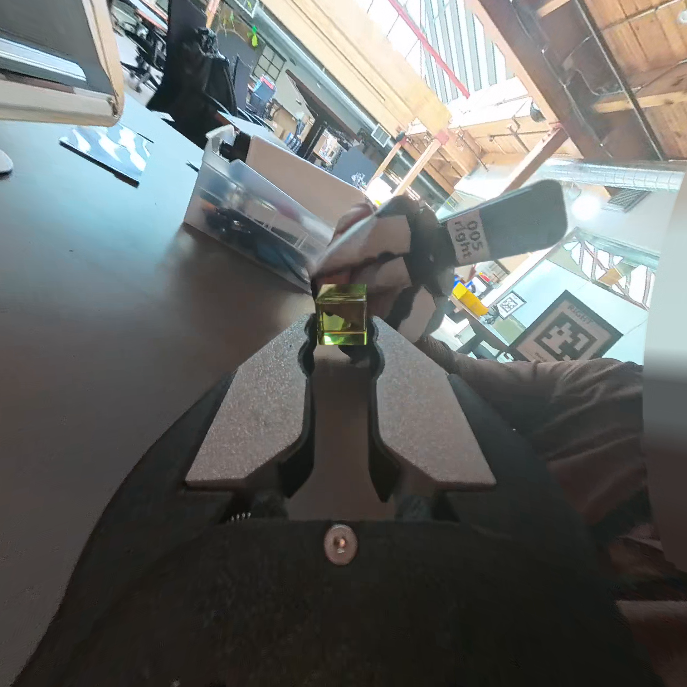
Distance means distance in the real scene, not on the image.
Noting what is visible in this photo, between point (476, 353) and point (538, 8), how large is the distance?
3669mm

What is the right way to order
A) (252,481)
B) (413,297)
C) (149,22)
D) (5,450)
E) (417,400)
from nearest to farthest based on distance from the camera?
(252,481)
(417,400)
(5,450)
(413,297)
(149,22)

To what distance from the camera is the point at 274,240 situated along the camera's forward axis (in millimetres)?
388

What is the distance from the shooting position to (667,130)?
305.6cm

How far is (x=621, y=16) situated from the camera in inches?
107.80

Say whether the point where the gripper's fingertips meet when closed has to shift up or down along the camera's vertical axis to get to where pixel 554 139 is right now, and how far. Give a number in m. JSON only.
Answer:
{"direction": "up", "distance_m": 2.642}

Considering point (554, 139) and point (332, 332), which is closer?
point (332, 332)

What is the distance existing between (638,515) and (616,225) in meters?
5.029

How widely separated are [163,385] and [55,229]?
0.160 m

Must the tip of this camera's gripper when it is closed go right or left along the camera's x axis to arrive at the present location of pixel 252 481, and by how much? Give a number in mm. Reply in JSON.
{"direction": "left", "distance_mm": 20}

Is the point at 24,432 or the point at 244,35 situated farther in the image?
the point at 244,35

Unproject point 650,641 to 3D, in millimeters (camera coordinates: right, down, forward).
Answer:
(267, 259, 251)

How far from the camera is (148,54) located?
325.0cm

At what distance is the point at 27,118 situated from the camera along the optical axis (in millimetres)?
172

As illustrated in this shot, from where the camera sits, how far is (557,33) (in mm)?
3122

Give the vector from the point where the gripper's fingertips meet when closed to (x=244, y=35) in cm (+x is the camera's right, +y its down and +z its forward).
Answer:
(-170.8, -527.7, 480.6)

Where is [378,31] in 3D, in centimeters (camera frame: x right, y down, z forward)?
(60.2, -538.8, 497.4)

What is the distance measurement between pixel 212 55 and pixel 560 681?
2.396 metres

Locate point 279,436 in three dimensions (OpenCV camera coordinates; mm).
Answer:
(-16, 24, 74)

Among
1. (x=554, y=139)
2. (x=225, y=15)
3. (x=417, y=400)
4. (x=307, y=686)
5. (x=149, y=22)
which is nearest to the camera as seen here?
(x=307, y=686)

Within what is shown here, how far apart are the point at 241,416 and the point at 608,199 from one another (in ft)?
18.668

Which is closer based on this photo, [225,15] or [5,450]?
[5,450]

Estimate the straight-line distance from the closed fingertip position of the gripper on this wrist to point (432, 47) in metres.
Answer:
7.102

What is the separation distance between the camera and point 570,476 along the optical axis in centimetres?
35.7

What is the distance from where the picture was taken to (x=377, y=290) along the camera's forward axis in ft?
0.709

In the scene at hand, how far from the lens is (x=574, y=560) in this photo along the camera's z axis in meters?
0.051

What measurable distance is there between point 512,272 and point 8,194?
5.625m
